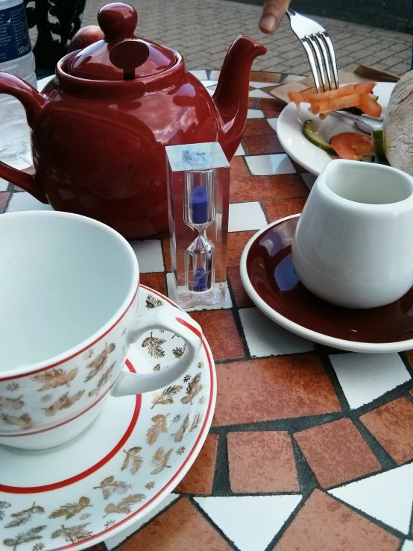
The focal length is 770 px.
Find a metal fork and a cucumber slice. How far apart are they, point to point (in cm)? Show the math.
Metal fork: pixel (316, 49), depth ≈ 69.9 cm
Cucumber slice: pixel (315, 136), depth ≈ 64.6 cm
Difference in the image plane ≈ 8.9 cm
Depth difference = 69.9 − 64.6 = 5.3 cm
Straight-line distance = √(difference in the image plane² + depth difference²) = √(8.9² + 5.3²) = 10.4 cm
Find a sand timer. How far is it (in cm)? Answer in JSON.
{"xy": [199, 224], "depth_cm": 49.9}
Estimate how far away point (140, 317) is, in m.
0.409
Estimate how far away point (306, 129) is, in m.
0.649
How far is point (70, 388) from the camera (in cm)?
39.2
